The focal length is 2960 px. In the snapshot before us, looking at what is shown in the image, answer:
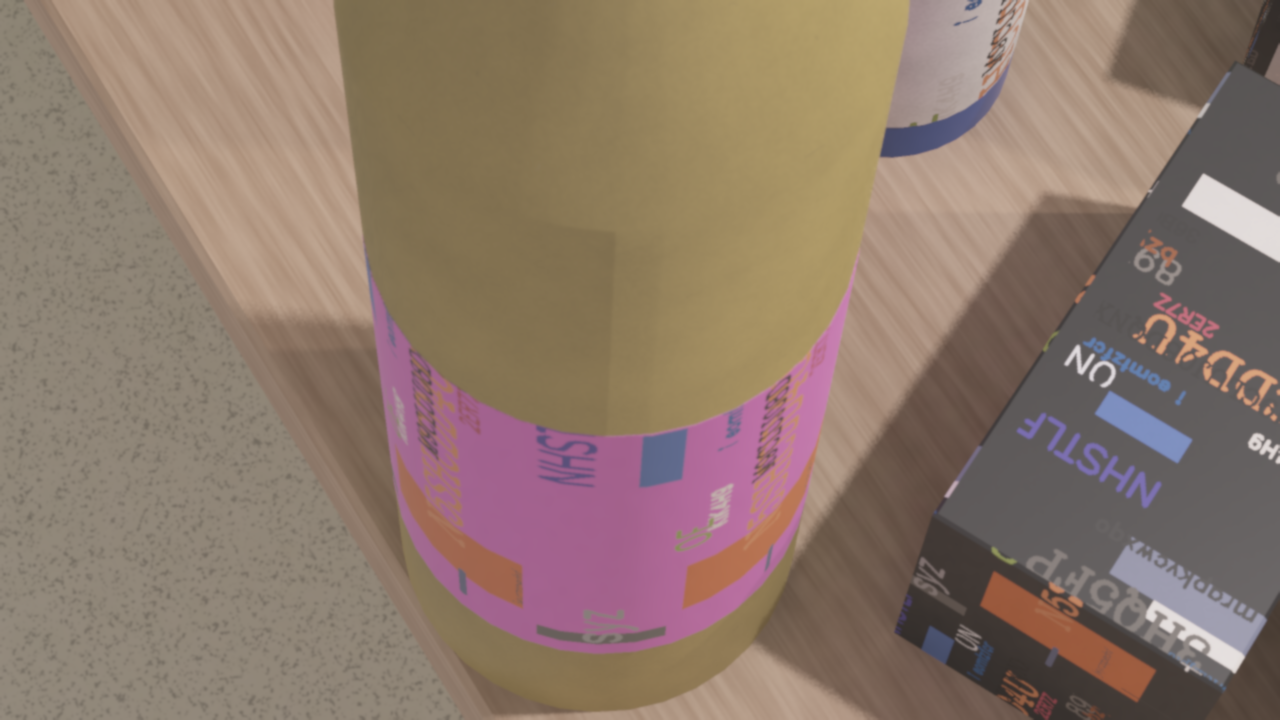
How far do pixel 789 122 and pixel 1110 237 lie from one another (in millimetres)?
280

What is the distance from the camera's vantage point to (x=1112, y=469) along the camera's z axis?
1.943ft

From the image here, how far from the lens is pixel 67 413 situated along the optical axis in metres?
1.472

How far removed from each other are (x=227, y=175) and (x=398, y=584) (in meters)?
0.109

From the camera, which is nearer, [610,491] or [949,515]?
[610,491]

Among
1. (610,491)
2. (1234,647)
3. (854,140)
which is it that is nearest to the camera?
(854,140)

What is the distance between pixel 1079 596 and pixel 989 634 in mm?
43

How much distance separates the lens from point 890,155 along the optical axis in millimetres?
701

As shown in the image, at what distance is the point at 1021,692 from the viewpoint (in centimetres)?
63.7

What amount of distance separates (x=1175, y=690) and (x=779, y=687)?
0.097 m

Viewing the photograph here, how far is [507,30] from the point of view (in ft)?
1.366

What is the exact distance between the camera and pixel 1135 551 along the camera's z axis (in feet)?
1.920

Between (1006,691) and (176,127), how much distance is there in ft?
0.771

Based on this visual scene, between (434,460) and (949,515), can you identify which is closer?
(434,460)

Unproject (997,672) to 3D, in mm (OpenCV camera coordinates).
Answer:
(77, 67, 636)

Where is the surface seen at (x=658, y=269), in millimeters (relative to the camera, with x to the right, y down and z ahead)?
(3, -14, 445)

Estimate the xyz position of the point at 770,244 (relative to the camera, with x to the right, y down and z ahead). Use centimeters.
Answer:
(2.0, -1.8, 45.1)

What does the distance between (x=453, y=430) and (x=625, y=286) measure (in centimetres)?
8.5

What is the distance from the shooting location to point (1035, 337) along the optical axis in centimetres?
68.4

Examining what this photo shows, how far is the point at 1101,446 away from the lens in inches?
23.40

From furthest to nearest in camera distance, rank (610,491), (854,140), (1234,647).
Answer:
(1234,647)
(610,491)
(854,140)

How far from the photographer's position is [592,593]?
0.575m
